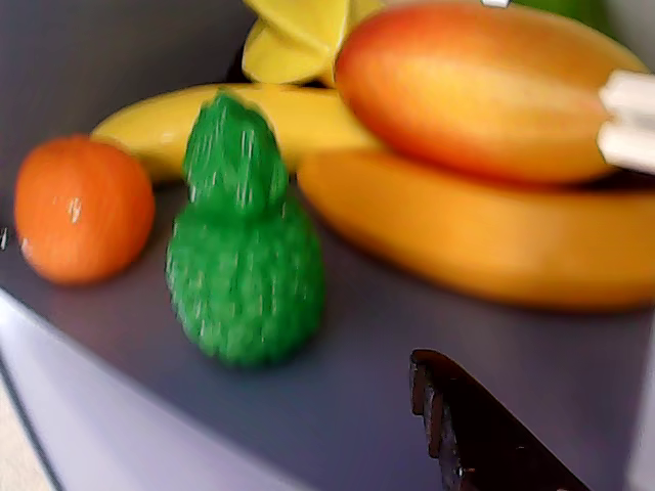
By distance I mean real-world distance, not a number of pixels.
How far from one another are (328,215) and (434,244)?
50 mm

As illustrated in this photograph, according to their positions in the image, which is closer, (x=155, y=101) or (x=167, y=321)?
(x=167, y=321)

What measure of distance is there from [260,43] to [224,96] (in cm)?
16.8

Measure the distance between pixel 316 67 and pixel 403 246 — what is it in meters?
0.106

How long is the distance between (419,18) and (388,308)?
8.6 cm

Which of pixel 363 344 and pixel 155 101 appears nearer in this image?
pixel 363 344

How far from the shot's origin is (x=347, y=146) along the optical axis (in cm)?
24.3

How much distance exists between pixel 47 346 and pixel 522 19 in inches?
6.88

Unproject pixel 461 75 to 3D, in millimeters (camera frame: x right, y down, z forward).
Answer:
(30, -46, 182)

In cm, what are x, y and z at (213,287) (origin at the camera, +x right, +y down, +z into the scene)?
(-3.3, 1.1, 16.2)

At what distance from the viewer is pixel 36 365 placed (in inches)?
7.93

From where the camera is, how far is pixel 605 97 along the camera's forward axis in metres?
0.166

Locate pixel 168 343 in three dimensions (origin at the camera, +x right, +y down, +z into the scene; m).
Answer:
(-0.055, 0.030, 0.199)

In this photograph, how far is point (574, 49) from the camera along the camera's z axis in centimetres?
17.4

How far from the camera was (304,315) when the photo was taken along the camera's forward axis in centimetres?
17.0

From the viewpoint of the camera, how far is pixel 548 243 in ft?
0.580

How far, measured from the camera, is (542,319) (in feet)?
0.618

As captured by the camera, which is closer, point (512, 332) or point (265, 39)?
point (512, 332)

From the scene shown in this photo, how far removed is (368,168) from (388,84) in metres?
0.031

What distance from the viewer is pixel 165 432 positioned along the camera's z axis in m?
0.172

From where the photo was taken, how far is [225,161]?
14.7 centimetres
